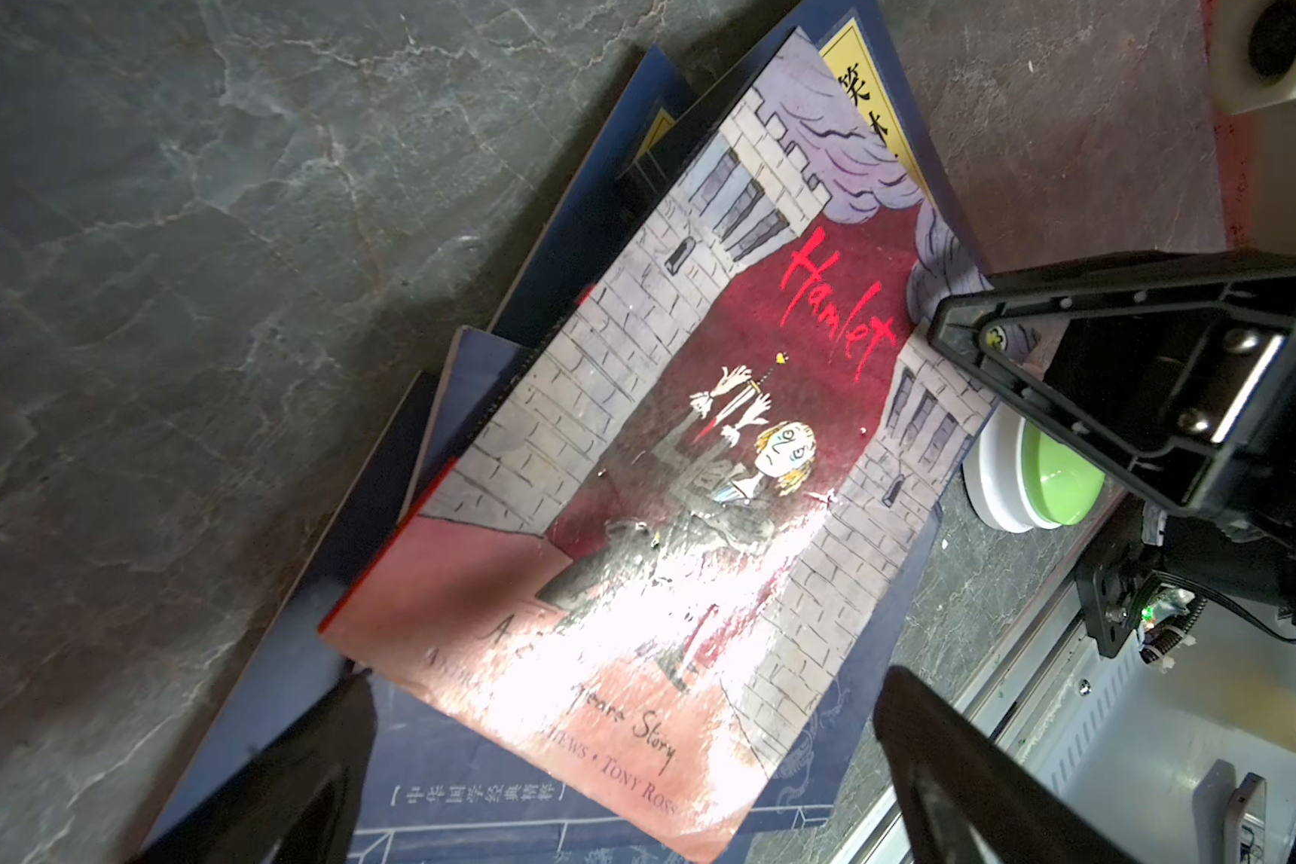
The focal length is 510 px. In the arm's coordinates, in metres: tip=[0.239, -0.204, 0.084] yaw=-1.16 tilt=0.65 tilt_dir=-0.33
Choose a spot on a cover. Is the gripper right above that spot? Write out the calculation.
Cover: pixel (629, 586)
Going straight down, the gripper lands at: (552, 614)
Gap right in the image ≈ 0.021 m
Gap up in the image ≈ 0.004 m
Image right, in the arm's axes = (cos(yaw), sin(yaw)) = (cos(-1.16), sin(-1.16)) = (0.399, -0.917)
Image up, in the arm's axes = (-sin(yaw), cos(yaw)) = (0.917, 0.399)
Move = gap right * image right + gap up * image up = 0.021 * (0.399, -0.917) + 0.004 * (0.917, 0.399) = (0.012, -0.018) m
Target = tip + move = (0.239, -0.204) + (0.012, -0.018) = (0.251, -0.222) m
Length of the move = sqrt(0.012^2 + (-0.018)^2) = 0.022 m
Lined up (within 0.02 m)? 0.022 >= 0.02, so no
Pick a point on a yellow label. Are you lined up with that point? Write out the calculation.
Yellow label: pixel (845, 52)
Going straight down, the gripper lands at: (552, 614)
Gap right in the image ≈ 0.118 m
Gap up in the image ≈ 0.176 m
Image right, in the arm's axes = (cos(yaw), sin(yaw)) = (cos(-1.16), sin(-1.16)) = (0.399, -0.917)
Image up, in the arm's axes = (-sin(yaw), cos(yaw)) = (0.917, 0.399)
Move = gap right * image right + gap up * image up = 0.118 * (0.399, -0.917) + 0.176 * (0.917, 0.399) = (0.208, -0.038) m
Target = tip + move = (0.239, -0.204) + (0.208, -0.038) = (0.447, -0.242) m
Length of the move = sqrt(0.208^2 + (-0.038)^2) = 0.211 m
Lined up (within 0.02 m)? 0.211 >= 0.02, so no
